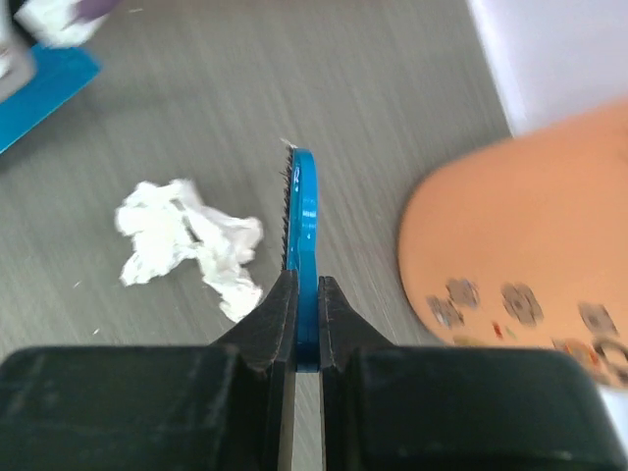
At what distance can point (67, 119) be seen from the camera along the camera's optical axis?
26.0 cm

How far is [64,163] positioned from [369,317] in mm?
279

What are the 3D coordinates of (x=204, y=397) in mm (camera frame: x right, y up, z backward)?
(-11, -16, -39)

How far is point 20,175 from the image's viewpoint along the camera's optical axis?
0.244m

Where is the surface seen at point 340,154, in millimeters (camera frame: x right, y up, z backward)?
(24, 77, -370)

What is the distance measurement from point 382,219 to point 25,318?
29.9 cm

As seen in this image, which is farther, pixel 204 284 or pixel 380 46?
pixel 380 46

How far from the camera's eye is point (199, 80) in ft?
1.009

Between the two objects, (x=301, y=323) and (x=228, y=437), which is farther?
(x=301, y=323)

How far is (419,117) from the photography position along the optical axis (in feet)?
1.397

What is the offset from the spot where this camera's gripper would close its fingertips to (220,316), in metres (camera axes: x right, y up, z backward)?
(-0.072, -0.046, -0.151)

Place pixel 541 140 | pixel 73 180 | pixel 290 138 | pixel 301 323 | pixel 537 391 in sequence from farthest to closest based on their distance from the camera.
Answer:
pixel 290 138 > pixel 541 140 > pixel 73 180 > pixel 301 323 > pixel 537 391

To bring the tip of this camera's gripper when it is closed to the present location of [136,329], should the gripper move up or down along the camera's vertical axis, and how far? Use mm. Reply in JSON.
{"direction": "down", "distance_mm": 48}

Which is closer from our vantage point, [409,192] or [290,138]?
[290,138]

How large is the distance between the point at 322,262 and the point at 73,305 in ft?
0.638

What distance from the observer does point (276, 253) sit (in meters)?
0.328

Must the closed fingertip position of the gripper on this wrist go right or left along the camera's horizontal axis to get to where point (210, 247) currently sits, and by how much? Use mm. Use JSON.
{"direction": "left", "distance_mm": 72}

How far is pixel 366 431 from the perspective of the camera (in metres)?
0.036

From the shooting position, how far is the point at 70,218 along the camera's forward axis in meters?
0.256

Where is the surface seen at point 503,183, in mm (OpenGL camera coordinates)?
(141, 39, -285)

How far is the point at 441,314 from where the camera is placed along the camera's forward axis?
0.343 meters

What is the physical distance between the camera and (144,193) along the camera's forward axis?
0.273 m

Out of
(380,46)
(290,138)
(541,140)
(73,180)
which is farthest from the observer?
(380,46)

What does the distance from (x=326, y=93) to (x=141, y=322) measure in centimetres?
25.7

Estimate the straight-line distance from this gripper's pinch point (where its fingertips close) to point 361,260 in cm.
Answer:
22.7

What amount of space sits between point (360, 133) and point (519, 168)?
0.513ft

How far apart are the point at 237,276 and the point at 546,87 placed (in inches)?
18.21
